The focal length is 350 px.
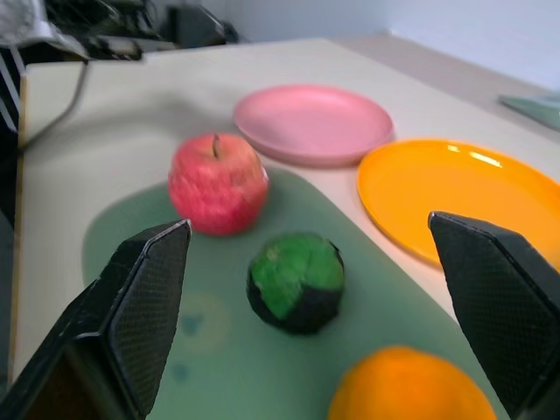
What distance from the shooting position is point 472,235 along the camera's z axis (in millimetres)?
80

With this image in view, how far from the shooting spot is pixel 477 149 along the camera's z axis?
380 mm

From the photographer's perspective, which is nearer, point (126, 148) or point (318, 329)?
point (318, 329)

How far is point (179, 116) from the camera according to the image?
0.450 m

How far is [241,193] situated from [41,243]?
0.552 ft

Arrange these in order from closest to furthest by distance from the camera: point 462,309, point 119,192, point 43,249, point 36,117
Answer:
point 462,309, point 43,249, point 119,192, point 36,117

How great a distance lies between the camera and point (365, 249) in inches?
10.94

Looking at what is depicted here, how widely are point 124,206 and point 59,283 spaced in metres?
0.086

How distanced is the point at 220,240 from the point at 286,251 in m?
0.097

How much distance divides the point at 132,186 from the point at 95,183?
38 millimetres

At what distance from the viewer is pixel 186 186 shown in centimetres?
24.7

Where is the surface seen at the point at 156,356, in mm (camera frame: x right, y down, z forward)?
(-25, 31, 73)

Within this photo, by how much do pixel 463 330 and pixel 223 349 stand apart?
15.9 cm

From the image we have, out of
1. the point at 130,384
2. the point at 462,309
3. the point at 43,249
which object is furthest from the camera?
the point at 43,249

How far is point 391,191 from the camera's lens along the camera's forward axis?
337 mm

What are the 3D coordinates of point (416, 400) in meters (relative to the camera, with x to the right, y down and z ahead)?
(0.057, 0.078, 0.139)

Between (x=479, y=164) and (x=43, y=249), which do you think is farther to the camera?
(x=479, y=164)

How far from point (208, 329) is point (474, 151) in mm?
339

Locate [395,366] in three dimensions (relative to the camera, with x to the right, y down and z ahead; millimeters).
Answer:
(53, 69, 151)

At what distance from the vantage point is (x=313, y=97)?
0.493 m

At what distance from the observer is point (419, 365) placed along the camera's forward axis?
0.150 meters

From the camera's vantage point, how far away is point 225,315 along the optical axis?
22.8cm

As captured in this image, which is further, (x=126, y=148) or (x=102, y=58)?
(x=126, y=148)
